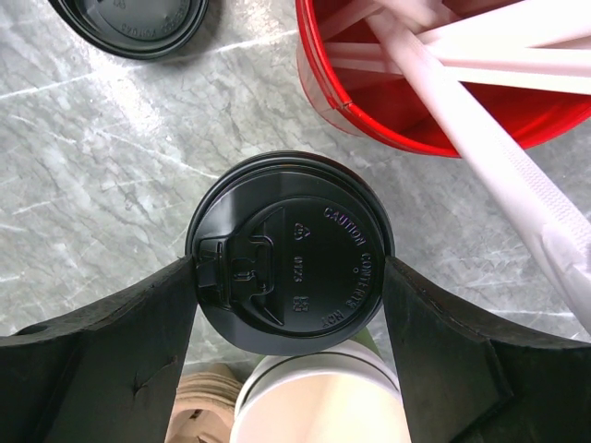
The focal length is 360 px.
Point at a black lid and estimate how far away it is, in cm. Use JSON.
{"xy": [290, 240], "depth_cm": 14.3}
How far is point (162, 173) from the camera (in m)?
0.260
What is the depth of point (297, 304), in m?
0.148
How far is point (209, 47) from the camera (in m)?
0.238
